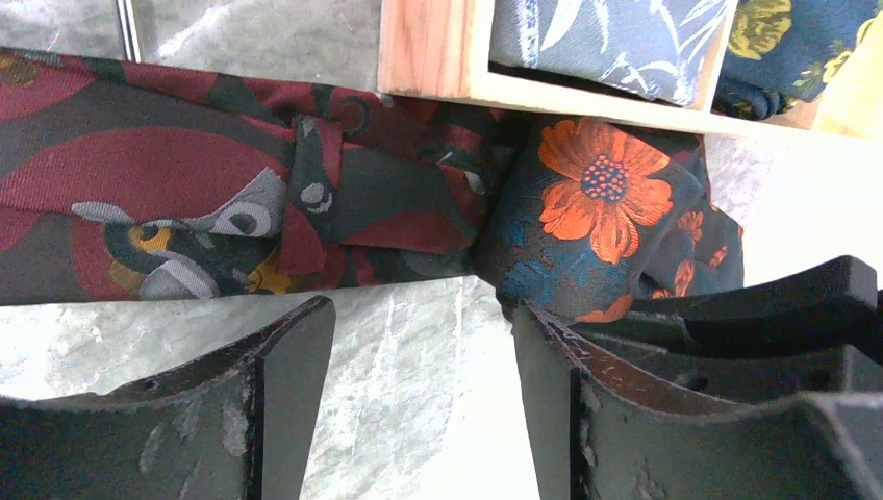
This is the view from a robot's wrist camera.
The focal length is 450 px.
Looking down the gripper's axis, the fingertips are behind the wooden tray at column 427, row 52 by 37 mm.
